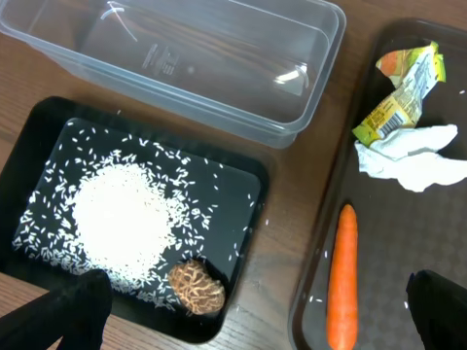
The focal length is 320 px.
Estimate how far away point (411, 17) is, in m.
0.390
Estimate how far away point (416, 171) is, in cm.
32.1
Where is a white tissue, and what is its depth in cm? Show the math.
Pixel: (401, 158)
Edges: (415, 129), (430, 185)
Size in pixels = √((430 − 415)² + (185 − 129)²) = 58 px
Real size ≈ 6.0 cm
Depth = focal length × real size / size in pixels = 320 × 6.0 / 58 = 33.1 cm
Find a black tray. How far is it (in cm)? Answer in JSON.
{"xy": [192, 329], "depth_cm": 32.1}
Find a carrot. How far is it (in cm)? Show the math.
Pixel: (342, 322)
Edges: (330, 277), (356, 277)
Size in pixels = 356 − 330 = 26 px
Real size ≈ 2.6 cm
Depth = focal length × real size / size in pixels = 320 × 2.6 / 26 = 32.0 cm
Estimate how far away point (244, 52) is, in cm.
38.5
